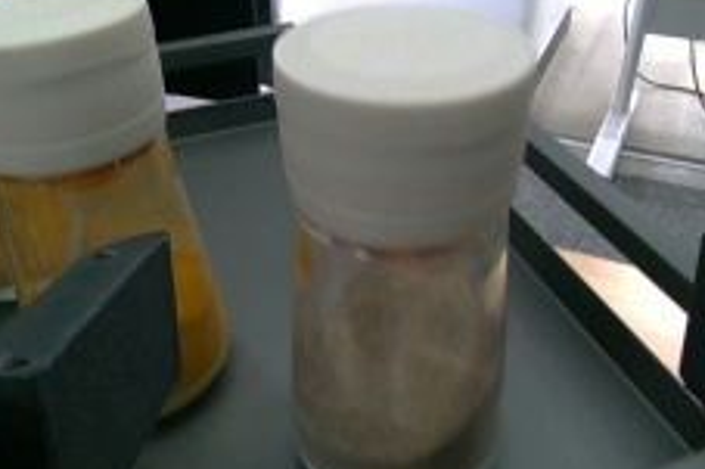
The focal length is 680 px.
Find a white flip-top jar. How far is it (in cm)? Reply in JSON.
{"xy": [408, 79], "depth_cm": 13.2}
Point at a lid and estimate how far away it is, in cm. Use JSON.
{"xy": [41, 51], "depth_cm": 15.7}
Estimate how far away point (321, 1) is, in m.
1.974
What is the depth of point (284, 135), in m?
0.145
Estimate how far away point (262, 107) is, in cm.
37.4
